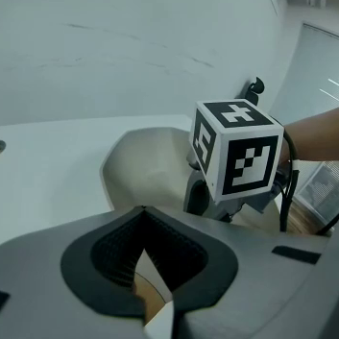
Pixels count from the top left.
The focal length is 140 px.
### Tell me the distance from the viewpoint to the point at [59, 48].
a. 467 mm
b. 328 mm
b.

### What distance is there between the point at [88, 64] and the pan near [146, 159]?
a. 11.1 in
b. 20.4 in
b.

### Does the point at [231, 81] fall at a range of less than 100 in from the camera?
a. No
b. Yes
b.

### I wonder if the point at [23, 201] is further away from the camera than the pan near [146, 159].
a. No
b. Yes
a.

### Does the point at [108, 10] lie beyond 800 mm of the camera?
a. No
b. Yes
a.

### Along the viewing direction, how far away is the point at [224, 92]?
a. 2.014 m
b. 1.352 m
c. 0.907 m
b.

